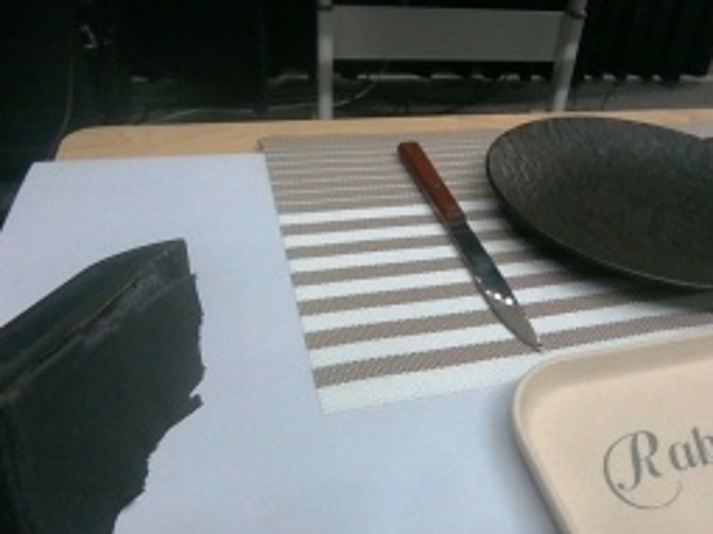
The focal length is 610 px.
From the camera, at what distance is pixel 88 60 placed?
1.516 meters

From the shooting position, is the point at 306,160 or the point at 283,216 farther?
the point at 306,160

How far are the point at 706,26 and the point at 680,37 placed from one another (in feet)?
0.391

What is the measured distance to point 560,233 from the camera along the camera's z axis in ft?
1.083

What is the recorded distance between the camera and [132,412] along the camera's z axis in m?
0.079

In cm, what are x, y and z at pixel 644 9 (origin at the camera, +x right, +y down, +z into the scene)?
(111.4, -100.0, 218.8)

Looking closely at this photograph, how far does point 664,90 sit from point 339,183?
2.430m

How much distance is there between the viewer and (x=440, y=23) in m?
1.713

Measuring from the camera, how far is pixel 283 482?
0.223 meters

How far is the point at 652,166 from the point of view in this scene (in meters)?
0.406

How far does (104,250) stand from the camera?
33.3cm

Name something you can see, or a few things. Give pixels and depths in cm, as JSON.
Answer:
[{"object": "knife", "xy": [471, 244], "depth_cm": 33.5}]

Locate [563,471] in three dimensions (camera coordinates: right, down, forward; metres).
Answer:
(0.078, 0.077, 0.222)

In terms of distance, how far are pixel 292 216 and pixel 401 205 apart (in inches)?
2.63

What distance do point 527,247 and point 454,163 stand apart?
0.106 m

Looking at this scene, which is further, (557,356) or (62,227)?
(62,227)

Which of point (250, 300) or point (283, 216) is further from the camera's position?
point (283, 216)

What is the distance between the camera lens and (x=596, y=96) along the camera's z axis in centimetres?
225.0
